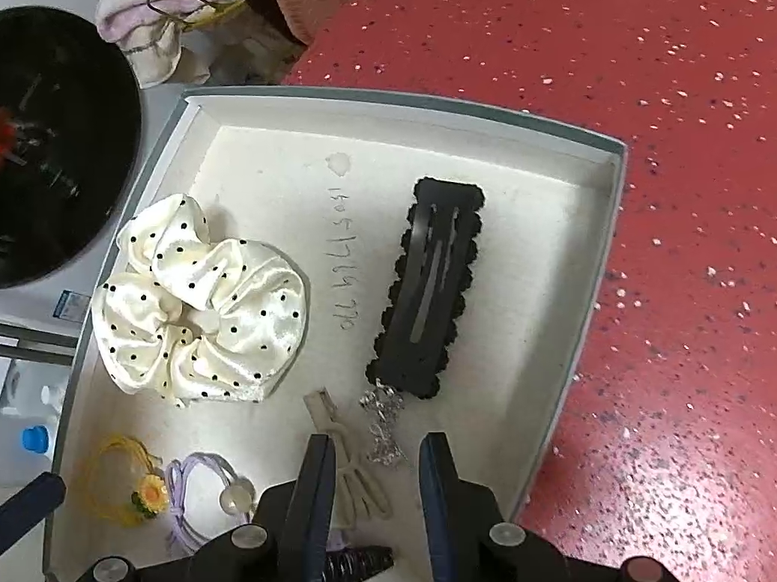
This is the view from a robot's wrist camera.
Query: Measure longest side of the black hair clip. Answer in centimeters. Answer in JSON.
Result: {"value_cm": 8.0}
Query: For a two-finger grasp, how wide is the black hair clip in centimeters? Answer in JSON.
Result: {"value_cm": 2.6}
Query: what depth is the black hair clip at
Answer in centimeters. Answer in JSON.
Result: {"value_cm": 16.8}
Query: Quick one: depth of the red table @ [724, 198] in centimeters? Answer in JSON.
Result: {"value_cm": 14.0}
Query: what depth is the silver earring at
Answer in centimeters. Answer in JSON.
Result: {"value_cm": 17.2}
